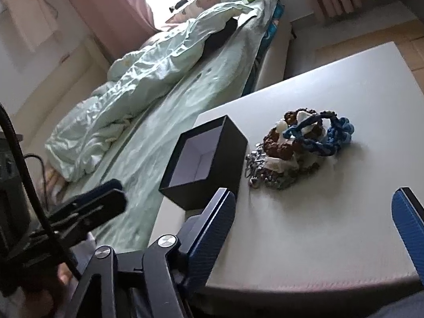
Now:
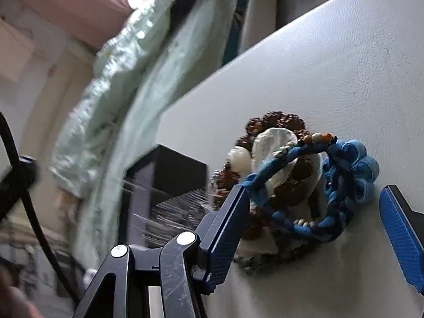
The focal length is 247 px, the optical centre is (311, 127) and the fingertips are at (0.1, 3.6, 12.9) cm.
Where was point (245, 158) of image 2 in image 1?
[285, 126]
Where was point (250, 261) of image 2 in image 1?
[282, 174]
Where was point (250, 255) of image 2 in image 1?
[282, 170]
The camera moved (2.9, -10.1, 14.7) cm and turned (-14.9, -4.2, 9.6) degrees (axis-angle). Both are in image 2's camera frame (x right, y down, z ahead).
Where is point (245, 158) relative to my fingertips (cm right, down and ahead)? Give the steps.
Same point in image 1: (285, 126)
Lens distortion: small
With the camera's turn undone = (285, 126) rotated by (14.9, 4.2, -9.6) degrees = (297, 64)
Parallax in y = 64 - 158 = -94 px
Pixels from centre = 64 - 127 = -63 px
Depth = (focal length * move down - pixels from centre * move ahead) / parallax = (247 * (-10.1) - (-63) * 14.7) / (-94) = (-2494.7 - (-926.1)) / (-94) = -1568.6 / (-94) = 16.7 cm
Right of the camera: about -4.6 cm
Down from the camera: about 2.2 cm
From the fingertips = (right, down, depth) - fingertips = (-4.6, 2.2, 16.7) - (0.1, 3.6, 12.9) = (-4.7, -1.4, 3.8) cm
Between the fingers? no
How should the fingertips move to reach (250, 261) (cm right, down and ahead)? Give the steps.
Same point in image 1: (282, 174)
Lens distortion: too large to triangulate
Depth by eye: about 14.0 cm
Right of the camera: about -4.0 cm
Down from the camera: about 8.8 cm
From the fingertips = (right, down, depth) - fingertips = (-4.0, 8.8, 14.0) - (0.1, 3.6, 12.9) = (-4.1, 5.2, 1.1) cm
Between the fingers? no
